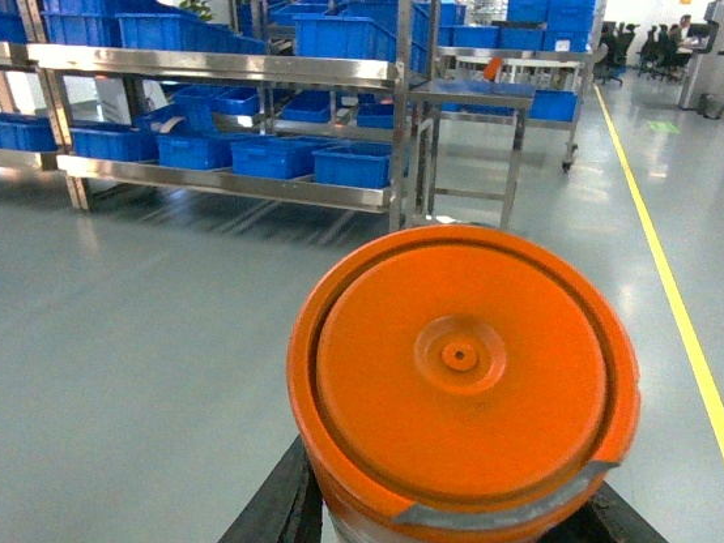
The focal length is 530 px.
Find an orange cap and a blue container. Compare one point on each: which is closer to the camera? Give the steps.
Orange cap: at (464, 371), depth ≈ 6.5 cm
Blue container: at (336, 169), depth ≈ 238.4 cm
Depths: 6.5 < 238.4
Answer: orange cap
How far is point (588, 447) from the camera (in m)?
0.06
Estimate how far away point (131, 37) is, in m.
2.34
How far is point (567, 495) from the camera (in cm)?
6.1
